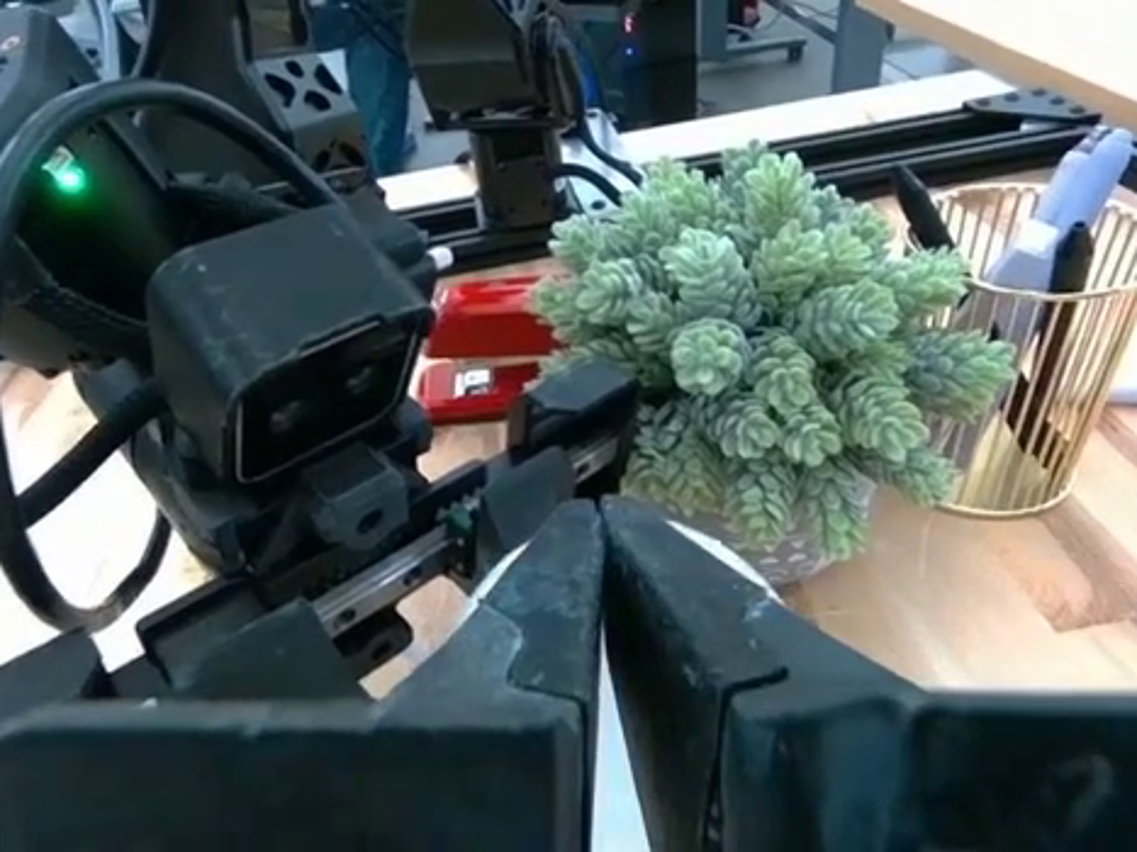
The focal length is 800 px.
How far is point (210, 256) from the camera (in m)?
0.15
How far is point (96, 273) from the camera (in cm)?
17.3
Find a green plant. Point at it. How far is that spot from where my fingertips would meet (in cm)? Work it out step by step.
Where the fingertips would meet: pixel (600, 550), depth: about 10.9 cm
Green plant: pixel (738, 290), depth: about 21.8 cm
Forward = object depth - fingertip depth = 21.8 - 10.9 = 10.9 cm
Right of the fingertips: about 4.9 cm
Down from the fingertips: about -5.3 cm
Distance = sqrt(forward^2 + right^2 + down^2) = sqrt(10.9^2 + 4.9^2 + (-5.3)^2) = 13.1 cm
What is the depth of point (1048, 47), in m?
0.62
